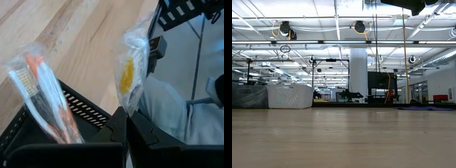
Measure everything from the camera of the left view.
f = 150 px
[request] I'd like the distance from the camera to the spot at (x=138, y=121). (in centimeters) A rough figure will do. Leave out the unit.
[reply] 8
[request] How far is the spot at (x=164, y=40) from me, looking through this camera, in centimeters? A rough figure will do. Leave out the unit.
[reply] 33
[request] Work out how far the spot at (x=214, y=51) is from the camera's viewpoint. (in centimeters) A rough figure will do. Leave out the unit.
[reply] 291
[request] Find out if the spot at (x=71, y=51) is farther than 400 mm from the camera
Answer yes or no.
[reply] no
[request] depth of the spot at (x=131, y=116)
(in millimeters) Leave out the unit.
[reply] 89
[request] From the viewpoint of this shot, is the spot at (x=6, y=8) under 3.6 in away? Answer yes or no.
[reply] no
